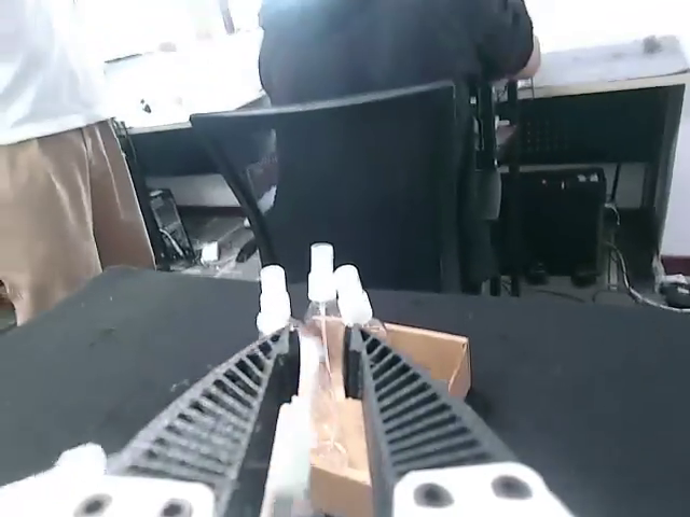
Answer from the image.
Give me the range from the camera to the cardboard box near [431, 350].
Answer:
403 mm
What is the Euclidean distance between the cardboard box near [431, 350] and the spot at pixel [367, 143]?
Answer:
391 mm
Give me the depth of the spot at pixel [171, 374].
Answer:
486 mm
